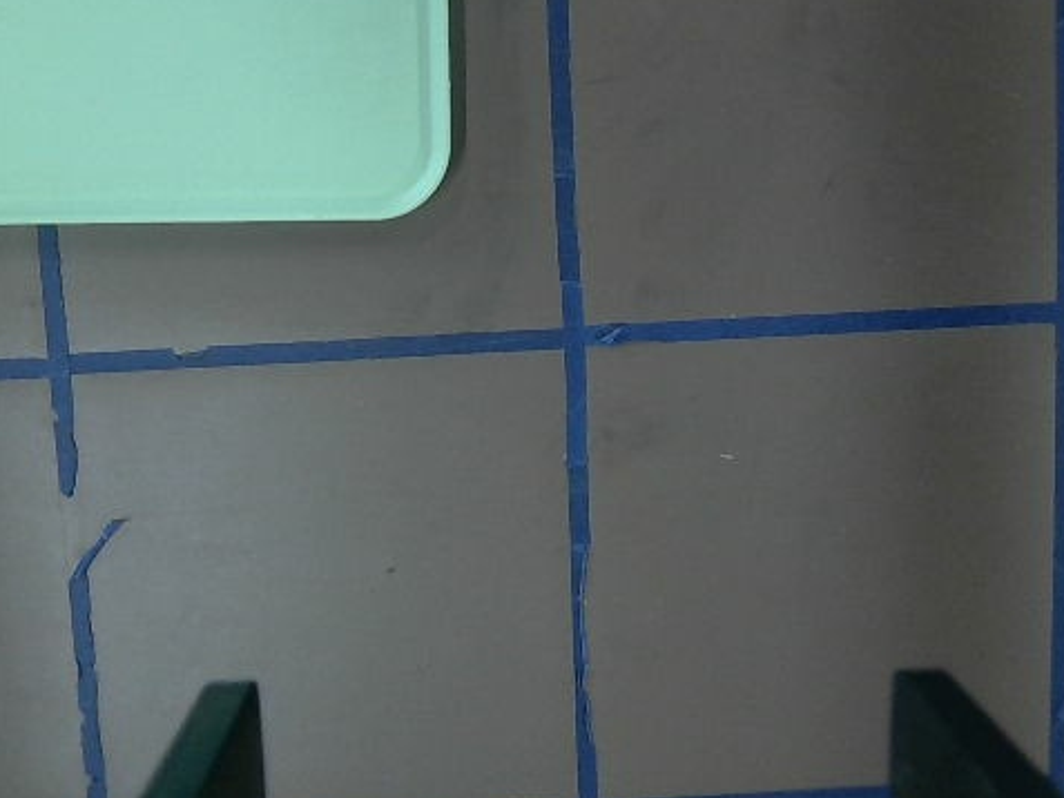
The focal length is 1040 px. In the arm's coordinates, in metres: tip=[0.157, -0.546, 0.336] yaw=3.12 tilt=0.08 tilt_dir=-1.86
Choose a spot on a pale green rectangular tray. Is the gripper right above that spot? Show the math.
Pale green rectangular tray: at (65, 3)
Going straight down, the gripper lands at: (510, 430)
Offset right in the image ~ -0.197 m
Offset up in the image ~ 0.203 m
Image right, in the arm's axes = (cos(yaw), sin(yaw)) = (cos(3.12), sin(3.12)) = (-1.000, 0.022)
Image up, in the arm's axes = (-sin(yaw), cos(yaw)) = (-0.022, -1.000)
Move = offset right * image right + offset up * image up = -0.197 * (-1.000, 0.022) + 0.203 * (-0.022, -1.000) = (0.193, -0.207) m
New position = tip + move = (0.157, -0.546) + (0.193, -0.207) = (0.350, -0.753) m
Length of the move = sqrt(0.193**2 + (-0.207)**2) = 0.283 m
Lined up (within 0.02 m)? 0.283 >= 0.02, so no
